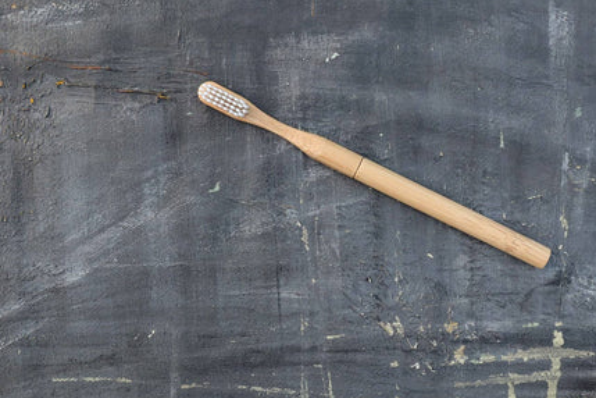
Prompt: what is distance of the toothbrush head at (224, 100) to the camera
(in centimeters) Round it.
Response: About 36 cm.

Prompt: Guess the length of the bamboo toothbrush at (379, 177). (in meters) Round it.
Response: About 0.19 m.

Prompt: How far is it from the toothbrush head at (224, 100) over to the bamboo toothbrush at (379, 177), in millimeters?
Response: About 83 mm.

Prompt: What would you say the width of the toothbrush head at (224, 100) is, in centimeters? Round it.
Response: About 1 cm.

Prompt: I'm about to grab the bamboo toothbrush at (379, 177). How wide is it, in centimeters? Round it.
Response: About 1 cm.

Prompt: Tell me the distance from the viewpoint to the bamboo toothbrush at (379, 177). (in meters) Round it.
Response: About 0.36 m.

